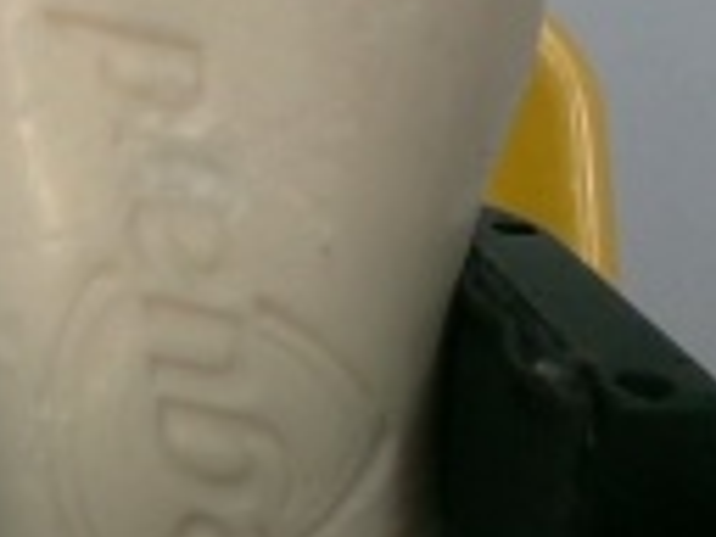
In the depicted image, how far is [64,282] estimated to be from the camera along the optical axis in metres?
0.069

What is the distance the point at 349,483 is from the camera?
7.6cm

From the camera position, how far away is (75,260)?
0.069 meters

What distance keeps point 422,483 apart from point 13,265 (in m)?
0.031

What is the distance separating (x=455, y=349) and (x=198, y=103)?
27 millimetres

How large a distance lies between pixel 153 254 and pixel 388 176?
16mm

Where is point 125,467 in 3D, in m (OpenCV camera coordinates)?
(-0.013, 0.012, 0.070)

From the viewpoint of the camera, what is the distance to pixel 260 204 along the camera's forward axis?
7.2 cm

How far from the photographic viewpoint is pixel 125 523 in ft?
0.230

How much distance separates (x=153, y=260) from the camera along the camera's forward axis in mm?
70

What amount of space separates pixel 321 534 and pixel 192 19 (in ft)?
0.103

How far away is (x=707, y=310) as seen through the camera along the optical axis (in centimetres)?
21.1

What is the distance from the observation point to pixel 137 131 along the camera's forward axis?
0.069 metres

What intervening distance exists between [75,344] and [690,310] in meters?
0.156

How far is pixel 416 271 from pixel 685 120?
14.8cm

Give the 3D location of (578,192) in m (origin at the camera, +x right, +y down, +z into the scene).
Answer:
(0.027, -0.010, 0.169)

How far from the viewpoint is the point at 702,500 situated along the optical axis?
77 mm

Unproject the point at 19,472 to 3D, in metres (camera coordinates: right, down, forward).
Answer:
(-0.020, 0.012, 0.070)
